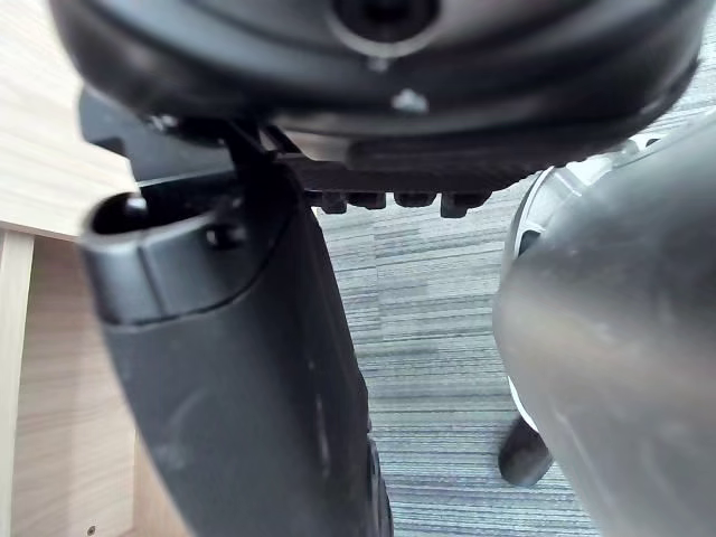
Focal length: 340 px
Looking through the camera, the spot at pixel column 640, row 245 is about 9.2 cm away.
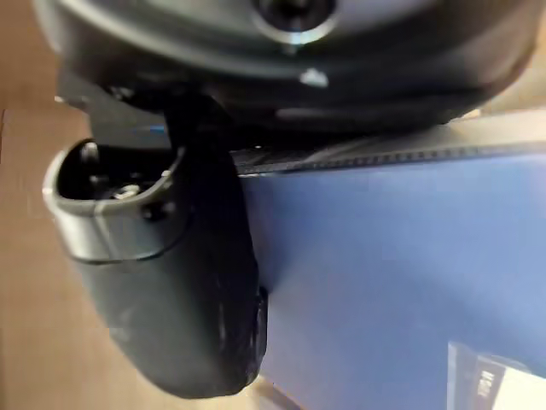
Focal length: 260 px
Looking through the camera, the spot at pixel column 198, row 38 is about 4.0 cm away.
